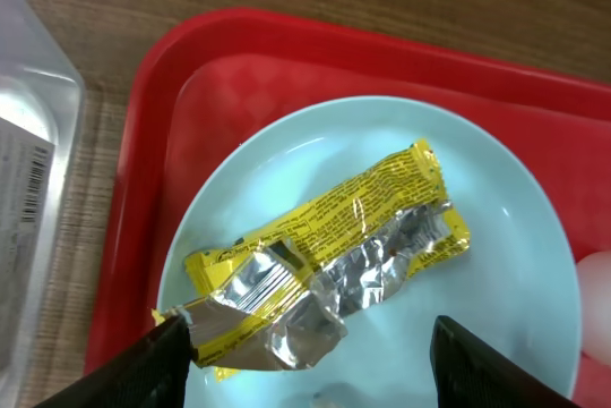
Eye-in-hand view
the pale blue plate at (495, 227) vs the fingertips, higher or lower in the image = higher
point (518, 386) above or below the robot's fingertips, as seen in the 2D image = below
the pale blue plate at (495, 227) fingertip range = 128mm
